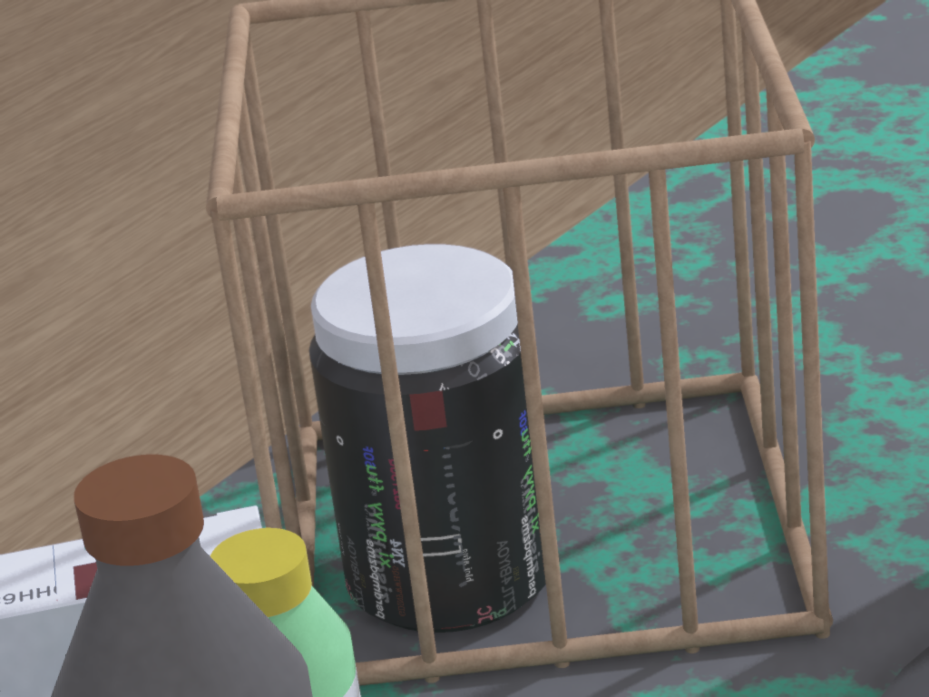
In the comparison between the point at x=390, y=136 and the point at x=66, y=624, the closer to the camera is the point at x=66, y=624.
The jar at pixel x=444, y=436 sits 82.8 centimetres from the camera.
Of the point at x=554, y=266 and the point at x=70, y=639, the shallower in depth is the point at x=70, y=639.
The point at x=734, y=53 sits 92.7 centimetres from the camera.
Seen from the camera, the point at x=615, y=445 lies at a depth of 97.8 centimetres.
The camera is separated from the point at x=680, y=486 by 81.4 centimetres.
